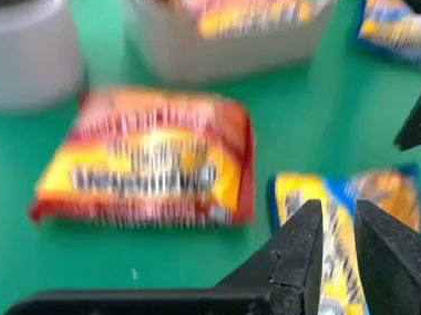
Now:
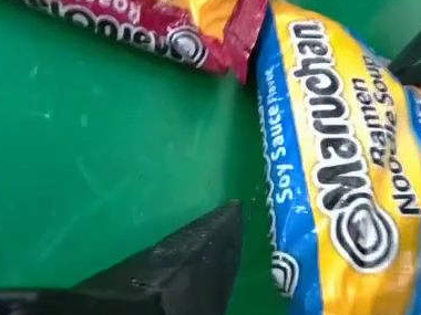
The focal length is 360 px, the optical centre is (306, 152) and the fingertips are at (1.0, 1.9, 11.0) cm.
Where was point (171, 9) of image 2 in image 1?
[208, 201]
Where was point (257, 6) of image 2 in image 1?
[249, 181]
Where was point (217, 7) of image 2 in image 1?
[230, 191]
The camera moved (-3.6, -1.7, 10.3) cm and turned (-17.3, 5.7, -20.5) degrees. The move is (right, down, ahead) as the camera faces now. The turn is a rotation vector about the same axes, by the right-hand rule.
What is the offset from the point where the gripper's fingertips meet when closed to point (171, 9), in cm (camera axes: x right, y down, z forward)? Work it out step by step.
In image 1: (208, 201)
Lens distortion: small
With the camera's turn undone = (208, 201) rotated by (17.3, -5.7, 20.5) degrees = (175, 47)
Disparity in y = 47 − 9 = 38 px
Pixels from centre = 47 − 152 = -105 px
Depth = (focal length × move down − pixels from centre × move ahead) / disparity = (360 × (-1.7) − (-105) × 10.3) / 38 = (-612 − (-1081.5)) / 38 = 469.5 / 38 = 12.4 cm
Right of the camera = (x − centre x) × depth / focal length = (171 − 306) × 12.4 / 360 = -4.7 cm
Down from the camera = (y − centre y) × depth / focal length = (9 − 152) × 12.4 / 360 = -4.9 cm
Offset = (right, down, depth) − fingertips = (-4.7, -4.9, 12.4) − (1.0, 1.9, 11.0) = (-5.7, -6.8, 1.4) cm
Between the fingers? no
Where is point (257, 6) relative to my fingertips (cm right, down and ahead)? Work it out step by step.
In image 1: (249, 181)
Lens distortion: small
With the camera's turn undone = (249, 181) rotated by (17.3, -5.7, 20.5) degrees = (223, 43)
Disparity in y = 43 − 6 = 37 px
Pixels from centre = 43 − 152 = -109 px
Depth = (focal length × move down − pixels from centre × move ahead) / disparity = (360 × (-1.7) − (-109) × 10.3) / 37 = (-612 − (-1122.7)) / 37 = 510.7 / 37 = 13.8 cm
Right of the camera = (x − centre x) × depth / focal length = (257 − 306) × 13.8 / 360 = -1.9 cm
Down from the camera = (y − centre y) × depth / focal length = (6 − 152) × 13.8 / 360 = -5.6 cm
Offset = (right, down, depth) − fingertips = (-1.9, -5.6, 13.8) − (1.0, 1.9, 11.0) = (-2.9, -7.5, 2.8) cm
Between the fingers? no
